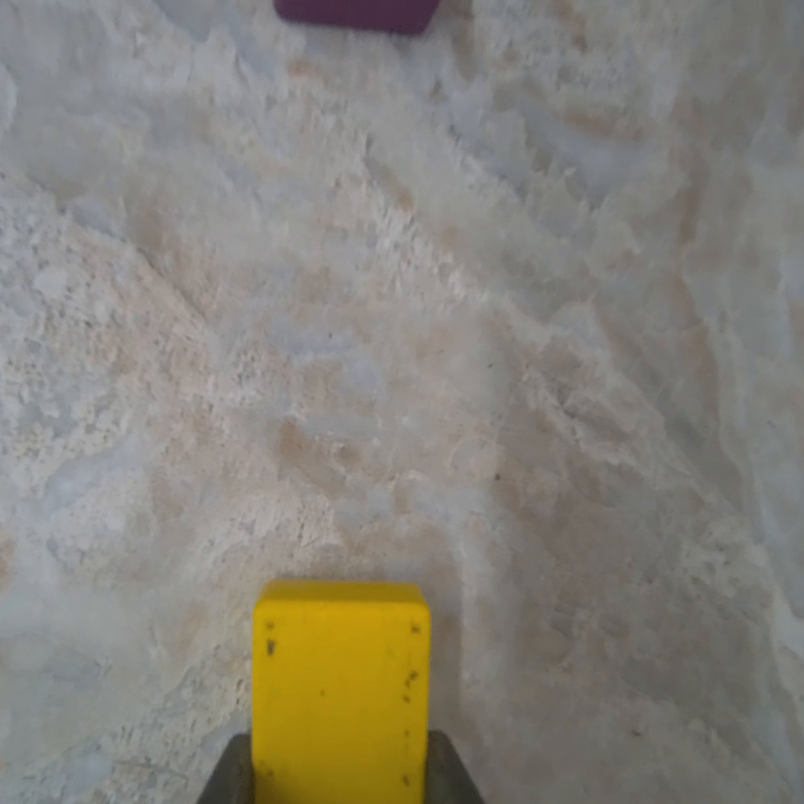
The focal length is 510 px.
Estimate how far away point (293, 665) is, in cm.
8.1
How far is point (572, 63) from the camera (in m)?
0.114
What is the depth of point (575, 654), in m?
0.117
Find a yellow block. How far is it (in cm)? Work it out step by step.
Location: (343, 639)
Opposite edges: (251, 736), (425, 740)
Apparent span = √((425 - 251)² + (740 - 736)²) = 174 px
Physical span ≈ 2.7 cm
Depth = focal length · physical span / apparent span = 510 · 2.7 / 174 = 7.9 cm
